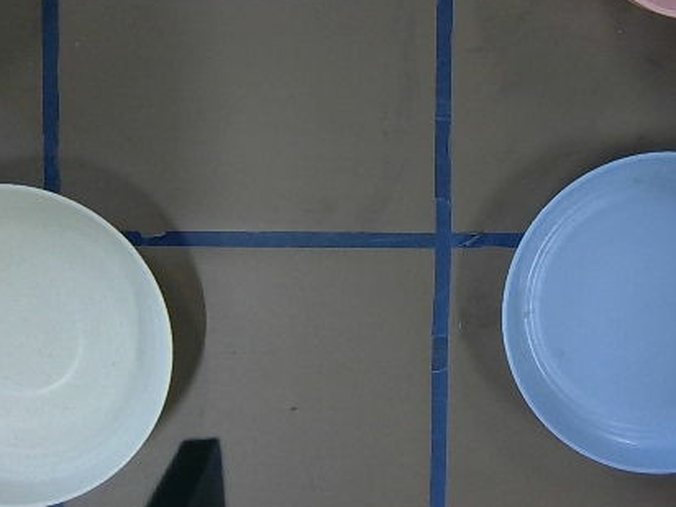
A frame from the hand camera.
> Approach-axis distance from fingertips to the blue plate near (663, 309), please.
32.1 cm
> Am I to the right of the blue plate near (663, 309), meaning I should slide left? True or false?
False
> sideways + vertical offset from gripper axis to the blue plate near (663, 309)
Right 15.7 cm, down 5.8 cm
